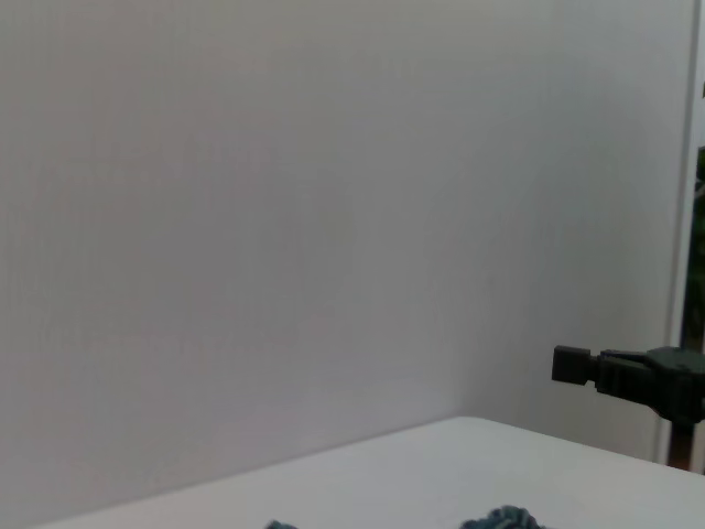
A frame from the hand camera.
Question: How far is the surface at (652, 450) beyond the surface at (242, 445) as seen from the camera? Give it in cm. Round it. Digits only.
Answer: 70

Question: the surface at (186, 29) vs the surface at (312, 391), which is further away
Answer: surface at (312, 391)

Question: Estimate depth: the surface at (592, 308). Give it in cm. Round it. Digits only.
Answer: 102

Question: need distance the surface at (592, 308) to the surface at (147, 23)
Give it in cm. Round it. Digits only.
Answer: 79

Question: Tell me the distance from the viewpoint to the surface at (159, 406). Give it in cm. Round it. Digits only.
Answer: 50

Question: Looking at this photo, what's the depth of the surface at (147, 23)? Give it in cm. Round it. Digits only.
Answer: 46

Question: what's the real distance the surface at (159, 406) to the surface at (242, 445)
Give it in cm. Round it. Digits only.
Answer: 9

